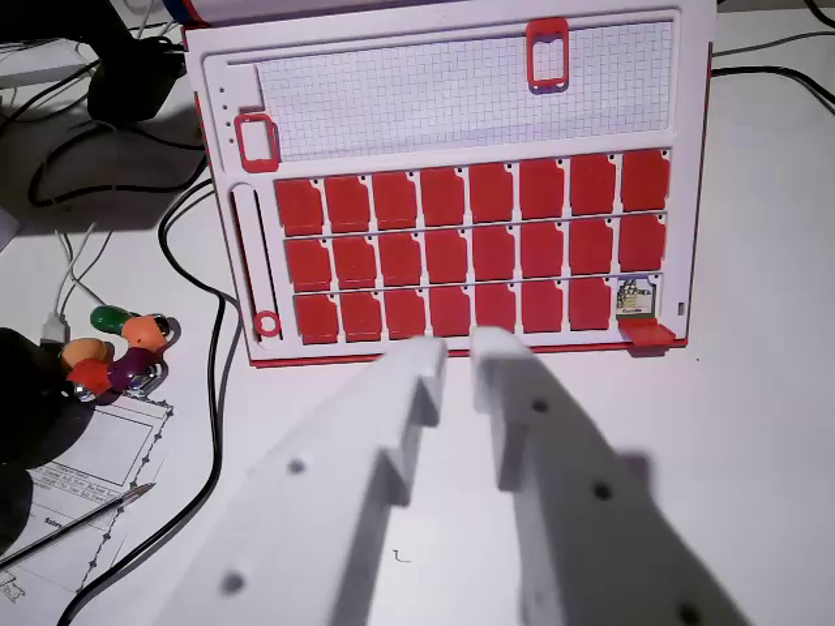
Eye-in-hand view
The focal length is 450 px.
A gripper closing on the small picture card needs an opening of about 0.024 meters.
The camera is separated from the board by 0.291 meters.
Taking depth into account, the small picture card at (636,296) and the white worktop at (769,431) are 0.114 meters apart.
